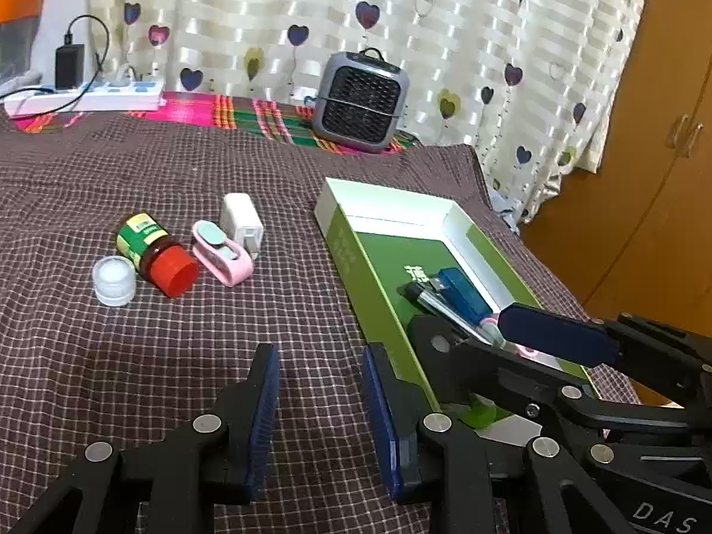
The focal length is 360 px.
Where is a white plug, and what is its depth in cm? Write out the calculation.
Pixel: (240, 222)
Edge pixels: (226, 233), (259, 218)
Span in the image = √((259 - 226)² + (233 - 218)²) = 36 px
Physical span ≈ 2.5 cm
Depth = focal length · physical span / span in the image = 360 · 2.5 / 36 = 25.0 cm
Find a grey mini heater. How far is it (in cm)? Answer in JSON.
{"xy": [362, 94], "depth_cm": 45.0}
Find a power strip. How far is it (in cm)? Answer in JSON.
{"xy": [135, 97], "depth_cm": 42.2}
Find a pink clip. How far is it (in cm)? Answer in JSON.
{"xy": [230, 272], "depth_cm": 21.9}
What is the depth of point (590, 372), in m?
0.243
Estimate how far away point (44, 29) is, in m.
0.516
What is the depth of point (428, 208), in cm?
34.6
